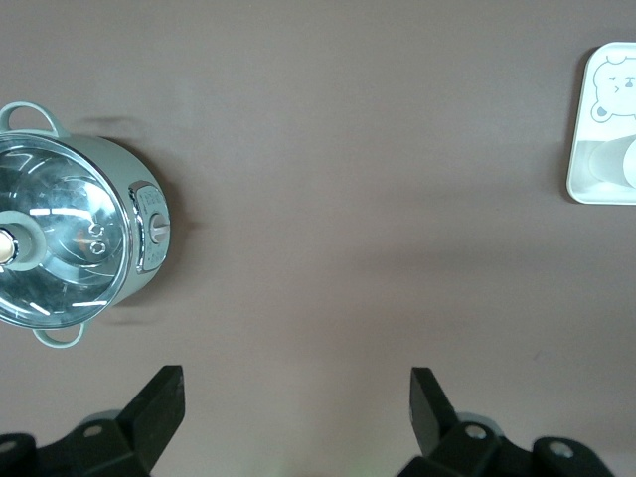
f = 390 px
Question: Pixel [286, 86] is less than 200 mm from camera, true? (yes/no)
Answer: No.

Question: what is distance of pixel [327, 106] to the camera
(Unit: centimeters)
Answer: 55.8 cm or so.

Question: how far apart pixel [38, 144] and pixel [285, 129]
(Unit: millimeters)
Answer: Best guess: 308 mm.

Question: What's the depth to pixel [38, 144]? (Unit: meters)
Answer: Maybe 0.448 m.

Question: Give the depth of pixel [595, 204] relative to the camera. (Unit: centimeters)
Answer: The depth is 58.2 cm.

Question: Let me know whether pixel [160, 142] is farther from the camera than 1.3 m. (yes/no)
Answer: No.

